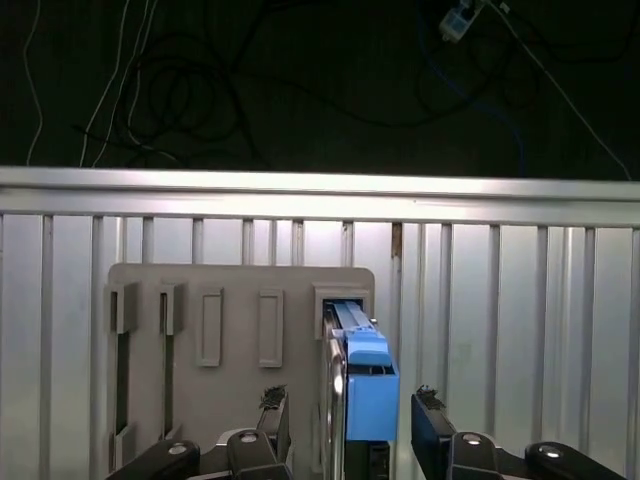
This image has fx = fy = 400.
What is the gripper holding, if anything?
Nothing, its jaws are open.
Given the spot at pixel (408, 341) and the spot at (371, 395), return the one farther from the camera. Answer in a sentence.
It would be the spot at pixel (408, 341).
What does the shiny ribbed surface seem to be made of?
The ribbed surface seems to be made of metal.
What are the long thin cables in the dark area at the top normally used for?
Cables like these are normally used to carry electrical power or data.
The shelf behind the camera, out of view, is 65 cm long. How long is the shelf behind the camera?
65 cm
